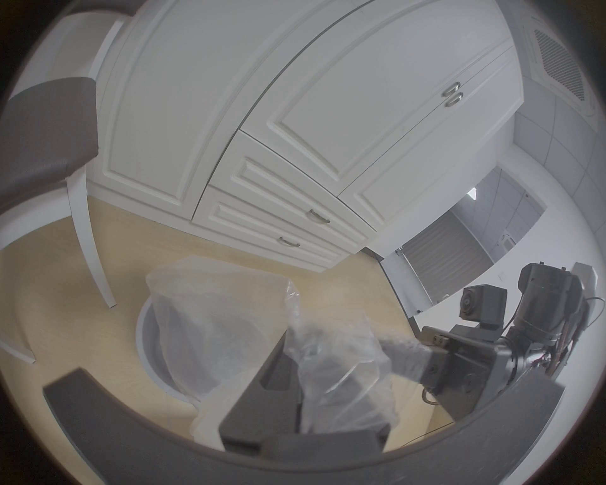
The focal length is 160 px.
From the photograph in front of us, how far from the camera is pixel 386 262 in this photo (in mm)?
2769

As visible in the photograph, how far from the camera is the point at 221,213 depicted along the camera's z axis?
20.87 inches

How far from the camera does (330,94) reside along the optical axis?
32.2 cm

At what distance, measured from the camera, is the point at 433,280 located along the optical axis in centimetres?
482.4

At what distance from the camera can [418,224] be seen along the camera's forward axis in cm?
194.2

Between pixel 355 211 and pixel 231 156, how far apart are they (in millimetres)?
513

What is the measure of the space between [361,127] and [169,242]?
2.441 feet

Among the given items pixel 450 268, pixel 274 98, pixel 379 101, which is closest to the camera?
pixel 274 98

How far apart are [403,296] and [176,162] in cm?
294.0

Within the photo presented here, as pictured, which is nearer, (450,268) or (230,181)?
(230,181)

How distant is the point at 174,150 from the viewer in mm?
332

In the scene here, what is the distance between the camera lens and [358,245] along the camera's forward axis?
868 millimetres

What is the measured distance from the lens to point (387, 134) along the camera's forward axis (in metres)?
0.430

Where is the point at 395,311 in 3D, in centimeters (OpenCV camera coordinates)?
(104.7, 77.6, 161.6)

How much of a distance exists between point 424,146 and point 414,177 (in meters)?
0.146

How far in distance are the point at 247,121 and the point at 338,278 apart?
109.7cm

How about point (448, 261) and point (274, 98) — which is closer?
point (274, 98)

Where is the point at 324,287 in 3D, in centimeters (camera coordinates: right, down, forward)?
(13.3, 27.8, 98.9)

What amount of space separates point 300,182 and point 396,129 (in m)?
0.369

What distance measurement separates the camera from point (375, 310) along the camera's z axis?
1.285 meters

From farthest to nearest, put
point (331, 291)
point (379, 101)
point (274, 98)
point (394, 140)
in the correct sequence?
point (331, 291) > point (394, 140) > point (379, 101) > point (274, 98)

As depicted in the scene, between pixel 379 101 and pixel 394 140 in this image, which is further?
pixel 394 140

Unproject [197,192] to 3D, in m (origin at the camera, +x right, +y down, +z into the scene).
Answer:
(-0.329, -0.158, 0.448)
